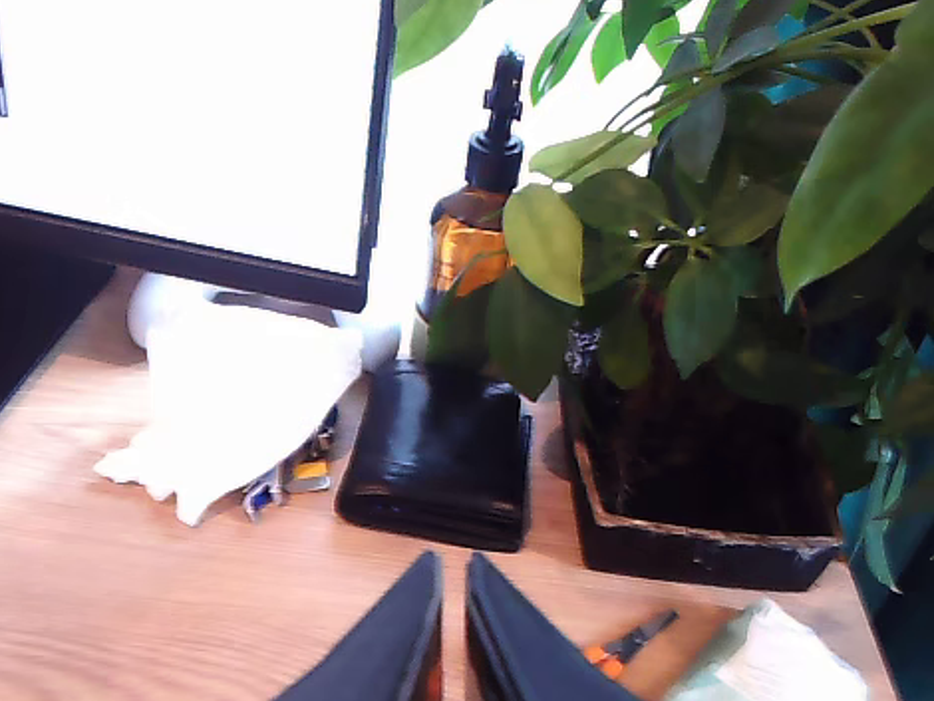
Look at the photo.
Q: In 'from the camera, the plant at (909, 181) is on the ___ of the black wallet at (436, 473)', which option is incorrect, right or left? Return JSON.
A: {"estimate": "left"}
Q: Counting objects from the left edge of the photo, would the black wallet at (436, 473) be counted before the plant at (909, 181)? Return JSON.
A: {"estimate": "yes"}
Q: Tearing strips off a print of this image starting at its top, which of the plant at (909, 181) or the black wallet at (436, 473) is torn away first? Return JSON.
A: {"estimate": "the plant"}
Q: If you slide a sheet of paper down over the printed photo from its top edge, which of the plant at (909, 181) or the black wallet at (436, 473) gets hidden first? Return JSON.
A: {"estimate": "the plant"}
